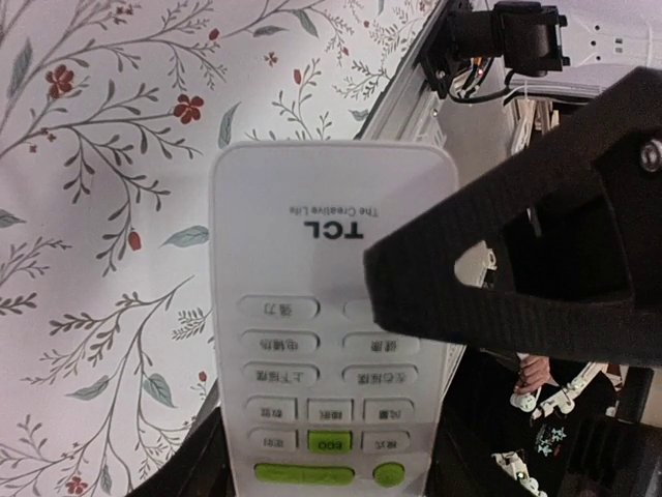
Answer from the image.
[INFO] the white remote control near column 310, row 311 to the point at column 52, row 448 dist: 20.0 cm
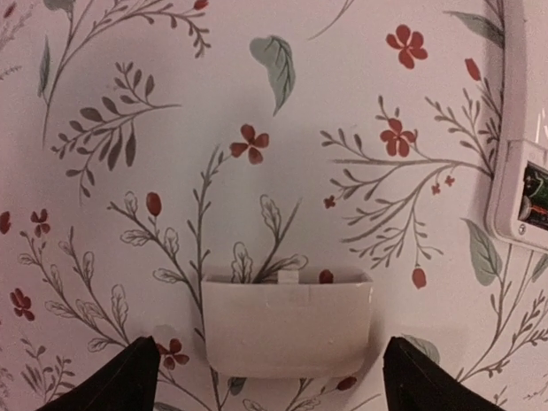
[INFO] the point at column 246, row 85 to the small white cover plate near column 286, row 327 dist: 7.9 cm
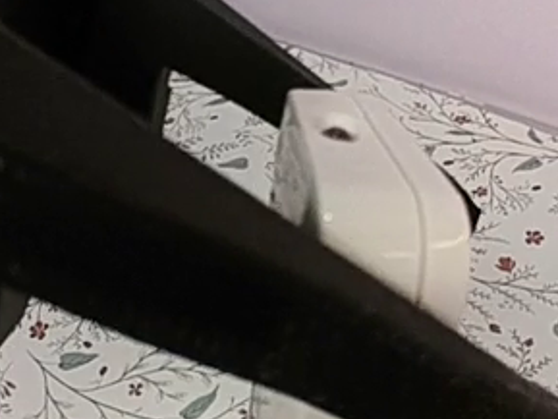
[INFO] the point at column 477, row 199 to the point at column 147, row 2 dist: 50.2 cm
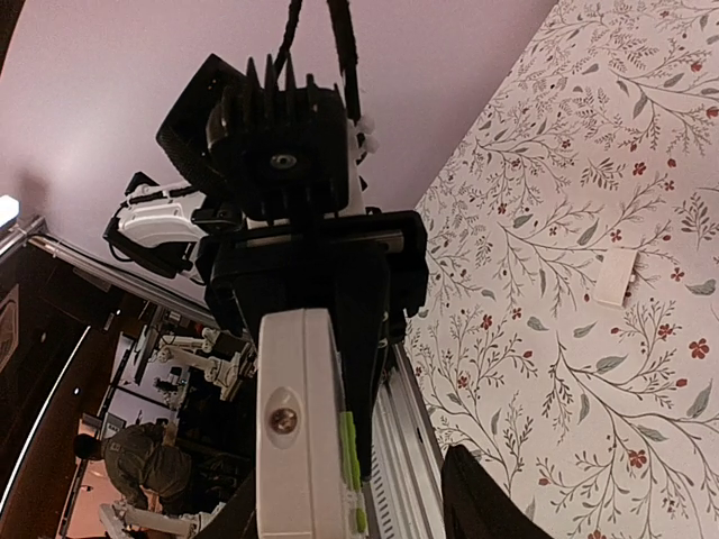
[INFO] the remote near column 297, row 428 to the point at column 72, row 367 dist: 509.7 cm
